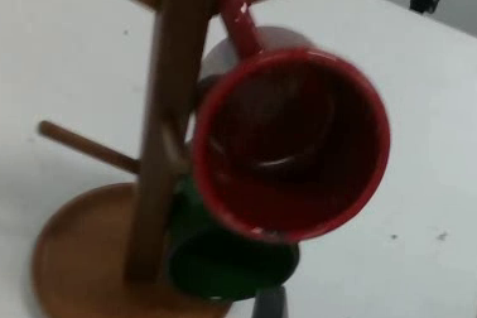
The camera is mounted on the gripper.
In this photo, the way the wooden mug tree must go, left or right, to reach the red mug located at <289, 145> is right.
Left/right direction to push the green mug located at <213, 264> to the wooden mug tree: left.
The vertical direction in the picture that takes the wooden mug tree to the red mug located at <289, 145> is up.
